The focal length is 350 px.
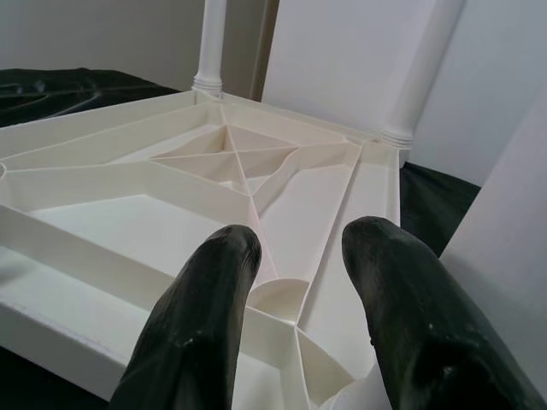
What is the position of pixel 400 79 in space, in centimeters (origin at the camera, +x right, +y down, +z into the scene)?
(18.1, -17.1, 49.9)

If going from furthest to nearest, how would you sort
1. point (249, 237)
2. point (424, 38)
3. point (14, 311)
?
point (424, 38), point (14, 311), point (249, 237)

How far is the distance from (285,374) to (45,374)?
0.336 ft

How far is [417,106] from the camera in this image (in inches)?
19.31

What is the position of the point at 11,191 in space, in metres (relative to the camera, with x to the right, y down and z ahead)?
(-0.166, -0.004, 0.219)

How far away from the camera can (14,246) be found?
188 millimetres

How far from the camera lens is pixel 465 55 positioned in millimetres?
463

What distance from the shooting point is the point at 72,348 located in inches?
5.27

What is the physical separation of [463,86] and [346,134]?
0.548ft

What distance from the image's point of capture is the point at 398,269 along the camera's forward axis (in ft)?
0.233

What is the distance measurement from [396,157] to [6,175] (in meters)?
0.424

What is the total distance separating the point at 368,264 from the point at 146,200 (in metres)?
0.240

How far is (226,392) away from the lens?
65 millimetres

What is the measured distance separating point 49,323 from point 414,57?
0.505 metres

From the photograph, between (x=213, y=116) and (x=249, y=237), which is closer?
(x=249, y=237)

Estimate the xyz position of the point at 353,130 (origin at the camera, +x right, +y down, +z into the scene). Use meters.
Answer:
(0.119, -0.103, 0.524)

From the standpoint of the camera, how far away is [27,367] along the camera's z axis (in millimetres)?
148

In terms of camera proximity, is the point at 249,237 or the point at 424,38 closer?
the point at 249,237

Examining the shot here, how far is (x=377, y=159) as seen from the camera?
48.6cm

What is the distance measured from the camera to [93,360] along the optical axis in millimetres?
132

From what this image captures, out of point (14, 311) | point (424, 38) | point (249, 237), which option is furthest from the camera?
point (424, 38)

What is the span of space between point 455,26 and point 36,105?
56.0 centimetres

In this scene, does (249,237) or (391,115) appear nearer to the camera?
(249,237)
